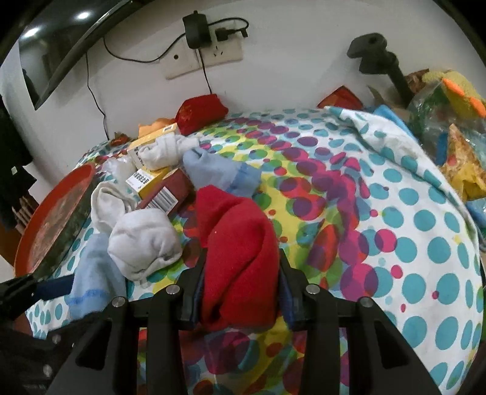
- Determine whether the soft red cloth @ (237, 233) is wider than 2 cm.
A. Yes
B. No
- A
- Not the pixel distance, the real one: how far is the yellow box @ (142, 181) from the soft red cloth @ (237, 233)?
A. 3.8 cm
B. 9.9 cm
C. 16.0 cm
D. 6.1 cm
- C
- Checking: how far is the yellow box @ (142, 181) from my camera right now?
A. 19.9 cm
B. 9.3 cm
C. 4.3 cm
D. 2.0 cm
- A
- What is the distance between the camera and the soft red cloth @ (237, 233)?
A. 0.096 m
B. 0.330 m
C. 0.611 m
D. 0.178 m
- A
